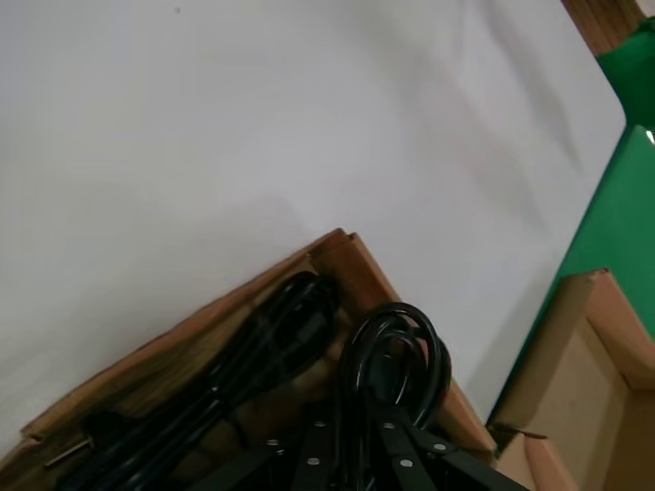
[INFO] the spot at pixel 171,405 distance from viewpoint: 0.189 m.
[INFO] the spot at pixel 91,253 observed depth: 0.212 m.
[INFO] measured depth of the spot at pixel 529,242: 0.458 m.
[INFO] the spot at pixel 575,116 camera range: 0.630 m.
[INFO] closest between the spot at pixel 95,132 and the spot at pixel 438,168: The spot at pixel 95,132.
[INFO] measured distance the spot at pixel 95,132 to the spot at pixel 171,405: 0.158 m.
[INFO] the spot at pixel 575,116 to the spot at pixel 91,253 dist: 0.698 m.
